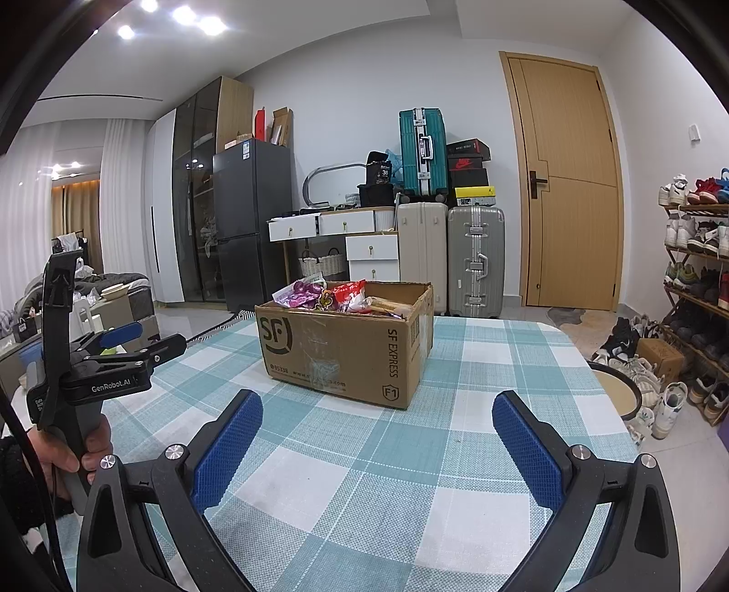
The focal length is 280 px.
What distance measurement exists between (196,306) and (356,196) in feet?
7.267

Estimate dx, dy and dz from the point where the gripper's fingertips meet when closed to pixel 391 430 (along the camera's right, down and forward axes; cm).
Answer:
(1.3, 8.7, 15.2)

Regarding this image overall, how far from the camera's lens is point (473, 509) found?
0.175m

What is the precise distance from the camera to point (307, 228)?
2.037 meters

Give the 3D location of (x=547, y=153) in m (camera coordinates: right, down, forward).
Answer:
(1.463, -1.394, 1.783)

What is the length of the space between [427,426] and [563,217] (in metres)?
2.462

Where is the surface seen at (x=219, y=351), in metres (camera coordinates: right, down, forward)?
(-0.314, 0.072, 0.488)

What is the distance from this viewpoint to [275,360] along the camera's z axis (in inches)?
14.63

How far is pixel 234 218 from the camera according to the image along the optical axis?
2197mm

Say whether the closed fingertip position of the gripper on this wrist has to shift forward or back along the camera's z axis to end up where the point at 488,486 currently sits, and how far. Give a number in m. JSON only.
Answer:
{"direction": "forward", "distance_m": 0.066}

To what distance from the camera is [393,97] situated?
6.333 feet

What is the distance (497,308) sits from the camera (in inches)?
70.86

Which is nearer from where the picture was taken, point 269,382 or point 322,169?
point 269,382

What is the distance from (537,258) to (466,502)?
240.3 cm

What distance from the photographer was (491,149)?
190.5cm

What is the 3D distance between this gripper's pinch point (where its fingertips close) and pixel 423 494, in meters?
0.138

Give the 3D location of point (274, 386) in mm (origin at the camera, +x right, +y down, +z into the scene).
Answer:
(-146, 102, 372)

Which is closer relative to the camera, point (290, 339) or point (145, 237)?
point (290, 339)

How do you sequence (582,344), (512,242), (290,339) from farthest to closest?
1. (512,242)
2. (582,344)
3. (290,339)

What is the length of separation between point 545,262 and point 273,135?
9.414ft

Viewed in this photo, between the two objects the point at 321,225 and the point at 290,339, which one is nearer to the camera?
the point at 290,339

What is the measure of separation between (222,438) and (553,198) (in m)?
2.618

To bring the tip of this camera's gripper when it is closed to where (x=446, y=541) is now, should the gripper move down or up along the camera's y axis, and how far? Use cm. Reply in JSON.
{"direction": "down", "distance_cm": 12.9}

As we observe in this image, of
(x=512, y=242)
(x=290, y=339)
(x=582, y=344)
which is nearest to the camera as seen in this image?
(x=290, y=339)

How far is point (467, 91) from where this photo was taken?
68.94 inches

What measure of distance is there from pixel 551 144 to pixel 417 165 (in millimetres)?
1313

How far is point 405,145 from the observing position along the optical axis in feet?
5.633
